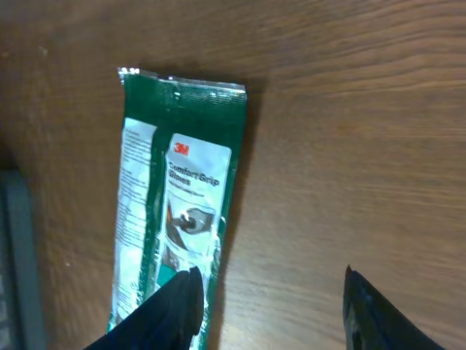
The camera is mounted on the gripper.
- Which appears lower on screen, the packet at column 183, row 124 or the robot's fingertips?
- the robot's fingertips
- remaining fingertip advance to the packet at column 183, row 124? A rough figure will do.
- 17 centimetres
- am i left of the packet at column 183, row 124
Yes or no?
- no
